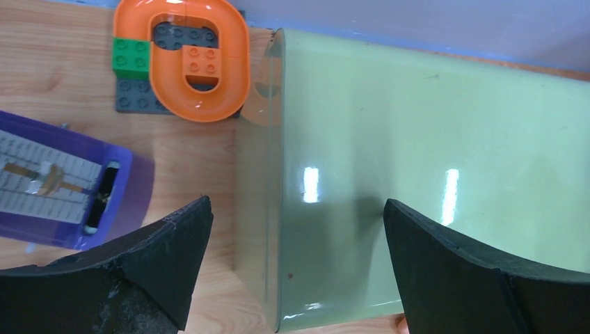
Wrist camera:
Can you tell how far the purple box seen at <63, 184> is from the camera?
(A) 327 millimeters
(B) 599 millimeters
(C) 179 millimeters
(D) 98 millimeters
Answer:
(C)
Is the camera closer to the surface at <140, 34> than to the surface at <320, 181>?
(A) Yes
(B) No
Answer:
(B)
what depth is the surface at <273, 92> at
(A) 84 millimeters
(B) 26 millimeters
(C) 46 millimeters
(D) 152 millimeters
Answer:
(D)
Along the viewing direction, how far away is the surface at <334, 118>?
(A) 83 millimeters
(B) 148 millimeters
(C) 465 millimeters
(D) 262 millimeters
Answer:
(B)
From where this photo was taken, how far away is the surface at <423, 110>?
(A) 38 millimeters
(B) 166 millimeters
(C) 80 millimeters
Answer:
(B)
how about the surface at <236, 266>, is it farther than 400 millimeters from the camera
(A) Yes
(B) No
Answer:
(B)
